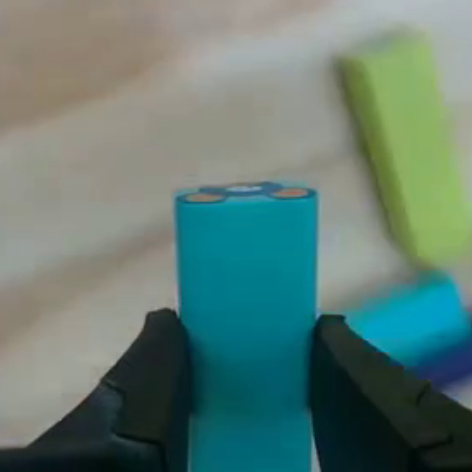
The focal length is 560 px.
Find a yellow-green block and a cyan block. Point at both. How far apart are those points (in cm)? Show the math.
Yellow-green block: pixel (394, 91), depth ~ 16.8 cm
Cyan block: pixel (413, 322), depth ~ 19.9 cm
Offset across the image ~ 7.7 cm
Depth offset = 19.9 - 16.8 = 3.1 cm
Total distance = sqrt(offset across the image**2 + depth offset**2) = sqrt(7.7**2 + 3.1**2) = 8.3 cm
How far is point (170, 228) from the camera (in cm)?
18.7
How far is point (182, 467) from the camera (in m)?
0.08
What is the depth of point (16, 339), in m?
0.19
